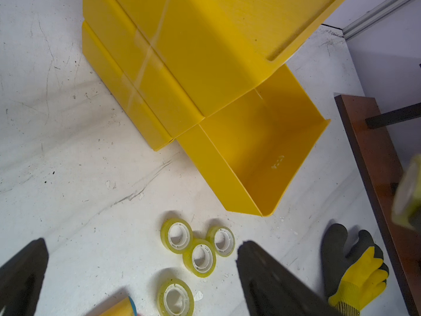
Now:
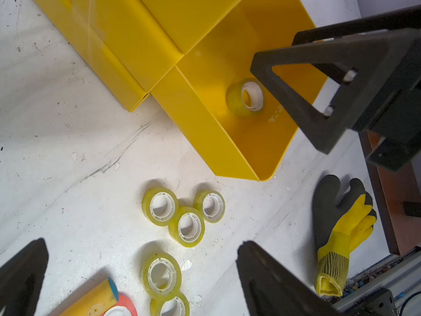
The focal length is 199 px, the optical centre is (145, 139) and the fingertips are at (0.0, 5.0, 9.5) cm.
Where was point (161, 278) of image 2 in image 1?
[174, 305]
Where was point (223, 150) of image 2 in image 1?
[233, 189]
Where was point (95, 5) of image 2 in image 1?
[142, 77]
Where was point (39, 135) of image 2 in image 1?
[82, 164]
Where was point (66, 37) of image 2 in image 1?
[109, 90]
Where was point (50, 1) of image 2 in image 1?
[104, 66]
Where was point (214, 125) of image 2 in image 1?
[226, 169]
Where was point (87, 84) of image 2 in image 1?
[122, 125]
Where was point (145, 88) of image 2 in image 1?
[172, 135]
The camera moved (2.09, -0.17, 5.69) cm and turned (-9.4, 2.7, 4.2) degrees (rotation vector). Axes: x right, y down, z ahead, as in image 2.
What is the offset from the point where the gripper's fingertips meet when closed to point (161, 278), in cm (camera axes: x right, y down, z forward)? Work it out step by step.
Same point in image 1: (174, 305)
Lens distortion: small
Without the rotation = (174, 305) rotated by (9.4, -2.7, -4.2) degrees = (171, 253)
Disparity in y = 253 - 278 = -25 px
Pixels from centre = 253 - 139 = 114 px
Depth = (focal length × move down - pixels from centre × move ahead) / disparity = (199 × (-0.17) - 114 × 5.69) / (-25) = (-33.83 - 648.66) / (-25) = -682.49 / (-25) = 27.3 cm
Right of the camera ≈ 2.2 cm
Down from the camera ≈ 17.8 cm
Offset = (right, down, depth) - fingertips = (2.2, 17.8, 27.3) - (0.0, 5.0, 9.5) = (2.2, 12.8, 17.8) cm
Between the fingers? no
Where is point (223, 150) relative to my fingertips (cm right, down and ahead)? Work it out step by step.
Same point in image 1: (233, 189)
Lens distortion: small
Without the rotation = (233, 189) rotated by (9.4, -2.7, -4.2) degrees = (222, 149)
Disparity in x = 222 - 223 = -1 px, too small to triangulate
Depth by eye ≈ 18.1 cm
Right of the camera = (x - centre x) × depth / focal length = (223 - 145) × 18.1 / 199 = 7.1 cm
Down from the camera = (y - centre y) × depth / focal length = (150 - 139) × 18.1 / 199 = 1.0 cm
Offset = (right, down, depth) - fingertips = (7.1, 1.0, 18.1) - (0.0, 5.0, 9.5) = (7.1, -4.0, 8.6) cm
Between the fingers? no
